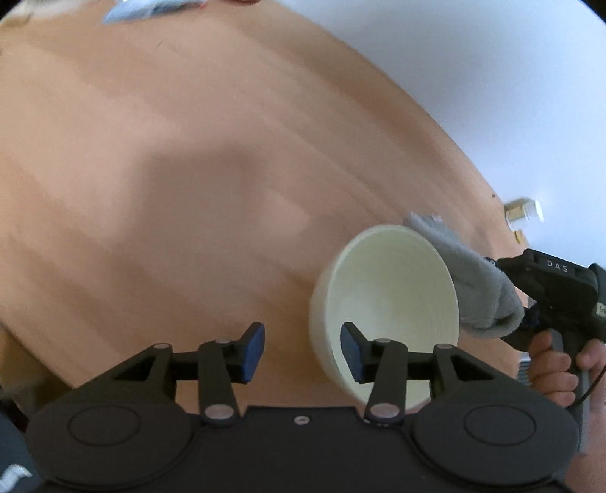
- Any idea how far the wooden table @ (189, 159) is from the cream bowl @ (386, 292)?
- around 15.8 cm
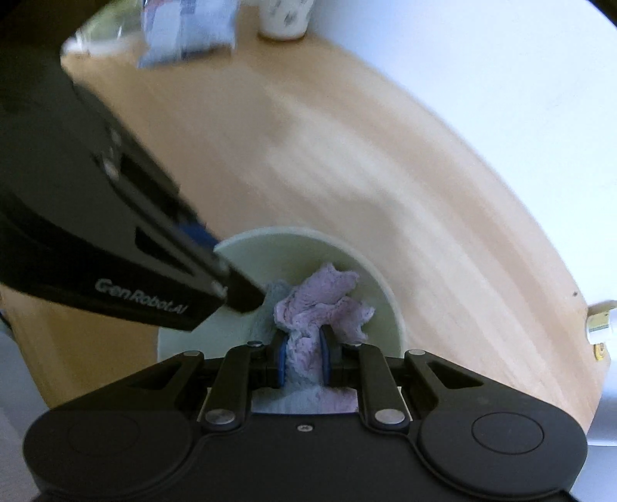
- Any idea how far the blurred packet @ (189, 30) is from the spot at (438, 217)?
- around 36.9 cm
